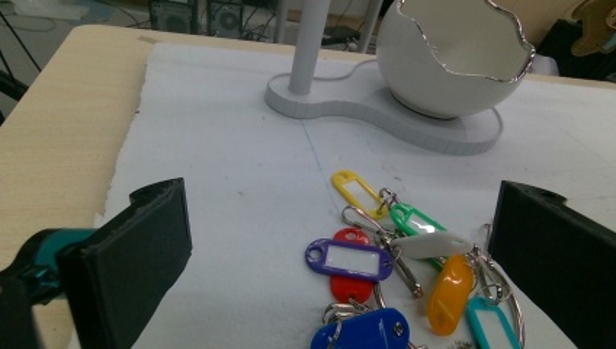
| sensor-to-upright post located at [313, 44] distance (cm) | 25.5 |
| camera depth of point [333, 198] (cm) | 21.4 |
| spatial distance the white stand located at [385, 109] to point [531, 255] (cm) | 22.8 |
| the white bowl located at [455, 58] distance to camera (cm) | 33.4 |
